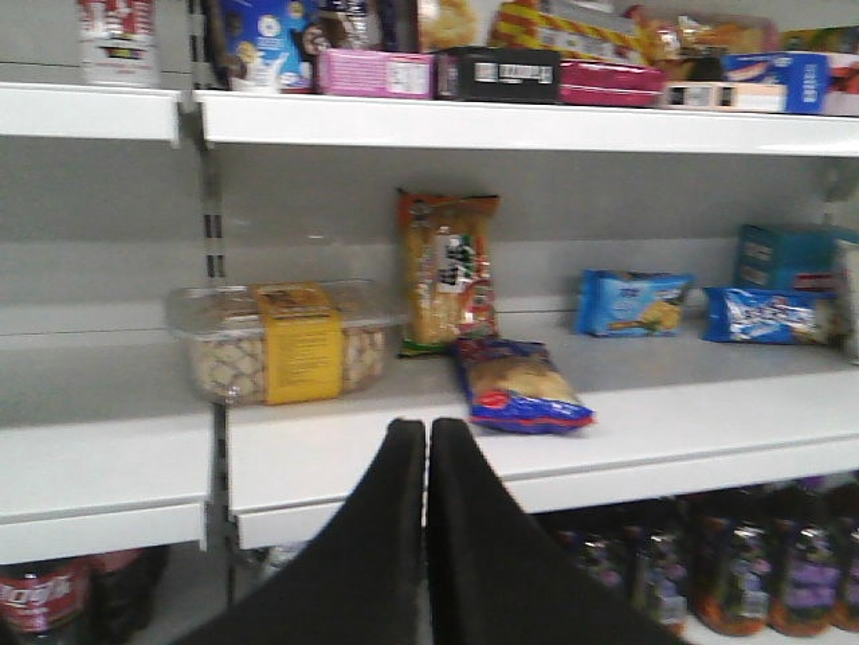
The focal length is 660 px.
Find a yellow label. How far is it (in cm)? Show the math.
Location: (302, 325)
Endpoints: (266, 344), (342, 336)
Apparent span = sqrt((342 - 266)**2 + (344 - 336)**2) = 76 px
Physical span ~ 7.3 cm
Depth = focal length * physical span / apparent span = 660 * 7.3 / 76 = 63.4 cm
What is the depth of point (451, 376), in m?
0.748
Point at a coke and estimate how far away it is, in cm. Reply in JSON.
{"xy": [43, 594], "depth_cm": 57.4}
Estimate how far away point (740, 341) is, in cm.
87.6
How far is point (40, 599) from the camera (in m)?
0.574
